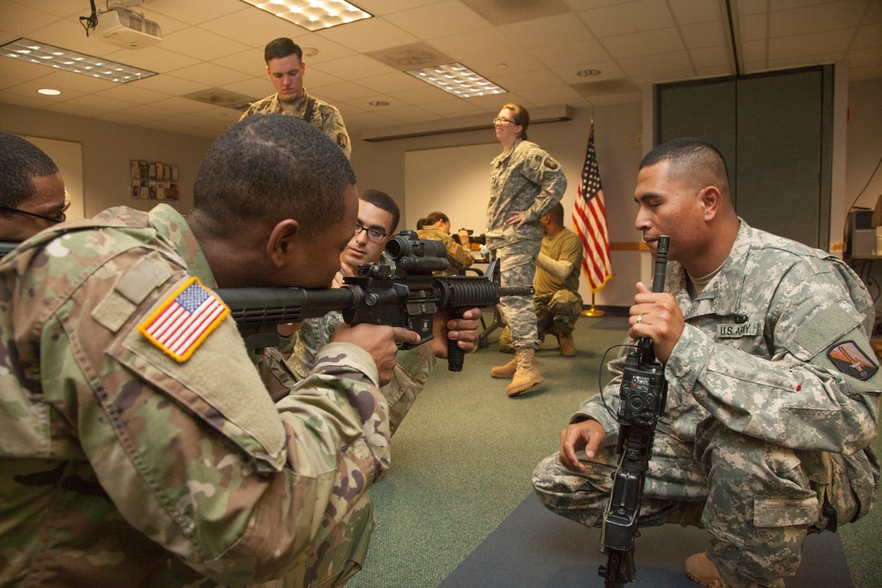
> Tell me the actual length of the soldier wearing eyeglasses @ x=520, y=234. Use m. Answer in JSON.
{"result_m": 1.52}
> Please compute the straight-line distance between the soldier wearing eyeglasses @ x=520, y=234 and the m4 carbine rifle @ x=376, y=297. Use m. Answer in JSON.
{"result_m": 2.30}
